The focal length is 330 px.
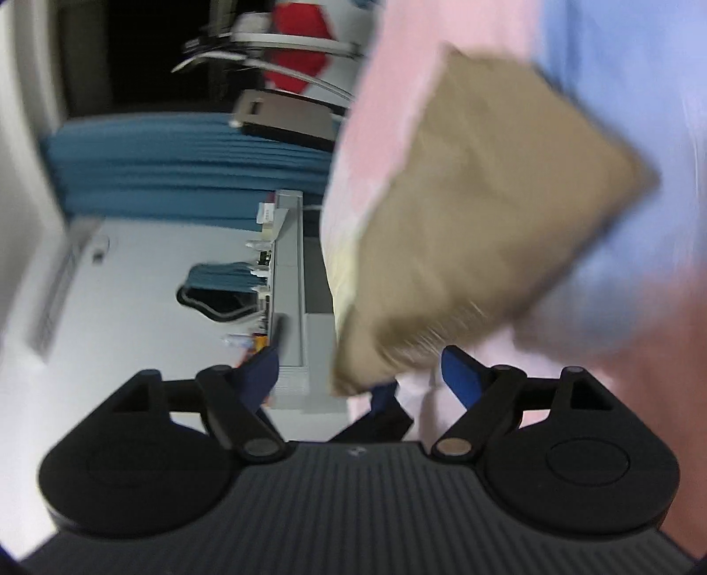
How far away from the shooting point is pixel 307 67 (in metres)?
1.088

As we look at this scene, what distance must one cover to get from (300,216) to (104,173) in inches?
57.50

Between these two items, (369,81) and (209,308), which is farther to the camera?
(209,308)

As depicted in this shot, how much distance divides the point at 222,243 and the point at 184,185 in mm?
506

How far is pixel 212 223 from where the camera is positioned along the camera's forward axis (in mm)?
2233

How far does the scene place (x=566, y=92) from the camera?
11.9 cm

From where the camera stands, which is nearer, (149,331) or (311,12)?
(311,12)

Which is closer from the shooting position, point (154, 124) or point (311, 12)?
point (311, 12)

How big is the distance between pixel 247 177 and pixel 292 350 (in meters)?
1.221

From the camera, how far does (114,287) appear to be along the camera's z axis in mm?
1656

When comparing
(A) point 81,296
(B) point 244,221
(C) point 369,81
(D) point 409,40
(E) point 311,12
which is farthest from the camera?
(B) point 244,221

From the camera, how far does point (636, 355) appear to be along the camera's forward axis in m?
0.086

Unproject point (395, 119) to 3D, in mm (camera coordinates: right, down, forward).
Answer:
(38, -166, 315)

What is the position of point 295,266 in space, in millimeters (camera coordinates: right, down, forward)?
(-339, -61, 1724)

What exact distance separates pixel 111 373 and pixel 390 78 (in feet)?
6.168

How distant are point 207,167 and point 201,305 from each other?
2.911 ft

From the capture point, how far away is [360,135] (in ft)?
1.438

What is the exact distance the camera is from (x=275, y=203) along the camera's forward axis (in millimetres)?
2005

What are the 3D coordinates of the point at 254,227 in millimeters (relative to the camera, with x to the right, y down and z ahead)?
(-778, -372, 2341)

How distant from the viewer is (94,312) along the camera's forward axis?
1506mm

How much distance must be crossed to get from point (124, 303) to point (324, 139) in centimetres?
156.8

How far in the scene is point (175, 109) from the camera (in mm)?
1653

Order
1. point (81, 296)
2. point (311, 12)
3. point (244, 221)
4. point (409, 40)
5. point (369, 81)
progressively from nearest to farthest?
point (409, 40), point (369, 81), point (311, 12), point (81, 296), point (244, 221)
